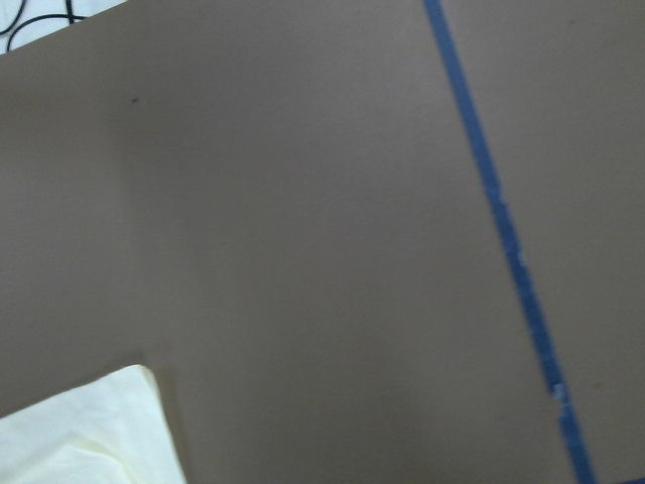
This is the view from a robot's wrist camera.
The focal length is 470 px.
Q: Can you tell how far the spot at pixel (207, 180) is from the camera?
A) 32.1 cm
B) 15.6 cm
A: A
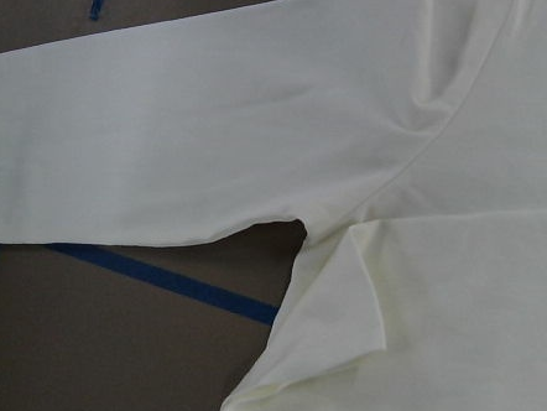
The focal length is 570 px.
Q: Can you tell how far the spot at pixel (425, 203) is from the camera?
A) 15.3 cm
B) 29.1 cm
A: B
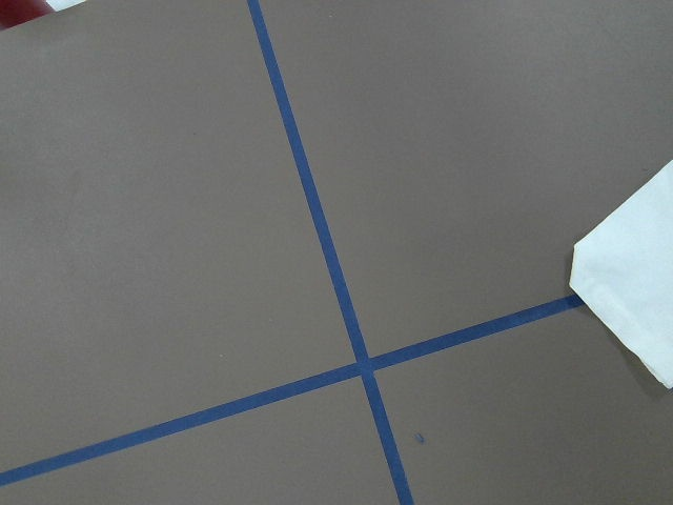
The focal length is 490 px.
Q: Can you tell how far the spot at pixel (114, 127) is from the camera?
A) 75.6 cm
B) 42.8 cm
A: B
